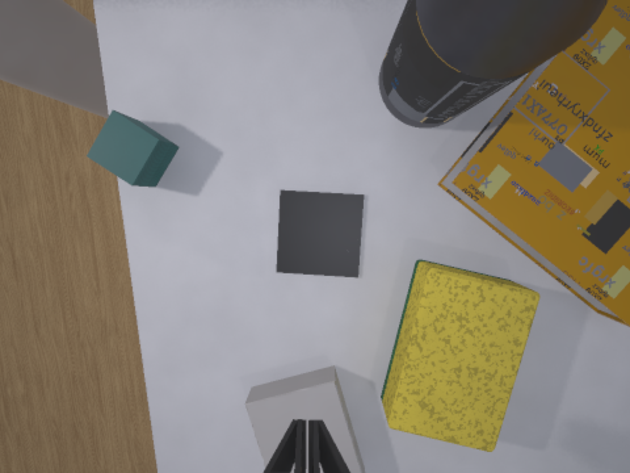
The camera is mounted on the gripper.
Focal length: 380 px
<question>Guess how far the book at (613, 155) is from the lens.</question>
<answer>203 mm.</answer>
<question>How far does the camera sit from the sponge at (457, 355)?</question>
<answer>212 mm.</answer>
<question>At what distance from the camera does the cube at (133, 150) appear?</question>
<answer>209 mm.</answer>
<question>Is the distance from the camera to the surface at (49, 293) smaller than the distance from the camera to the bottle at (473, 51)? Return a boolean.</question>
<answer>False</answer>
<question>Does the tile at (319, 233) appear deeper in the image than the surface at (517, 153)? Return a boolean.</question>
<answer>True</answer>
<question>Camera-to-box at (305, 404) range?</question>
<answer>229 mm.</answer>
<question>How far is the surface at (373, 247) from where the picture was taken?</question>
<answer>241 mm.</answer>
